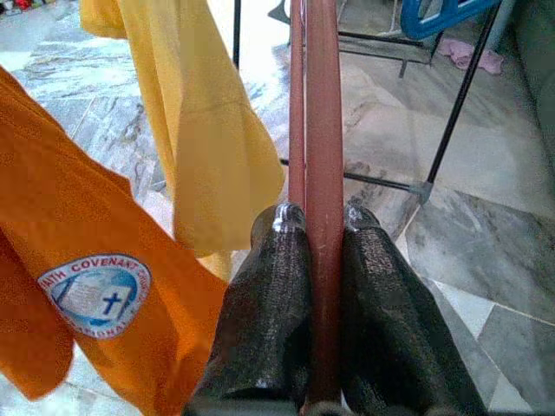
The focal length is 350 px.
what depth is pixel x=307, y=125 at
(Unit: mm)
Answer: 94
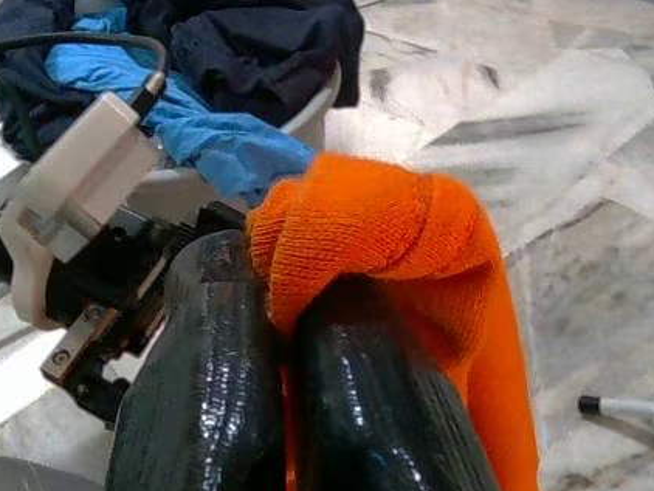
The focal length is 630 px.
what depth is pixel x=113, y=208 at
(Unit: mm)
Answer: 223
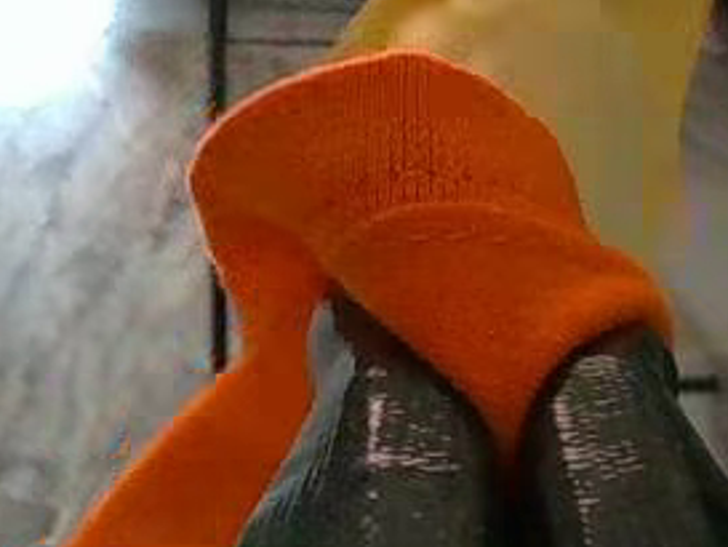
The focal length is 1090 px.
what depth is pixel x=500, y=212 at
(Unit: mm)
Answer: 75
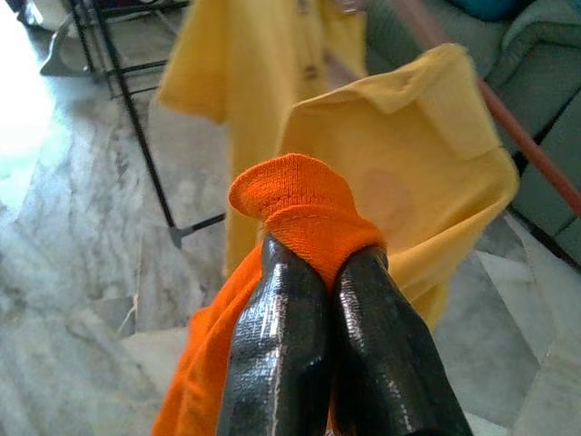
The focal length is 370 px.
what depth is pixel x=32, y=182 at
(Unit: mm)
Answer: 1011
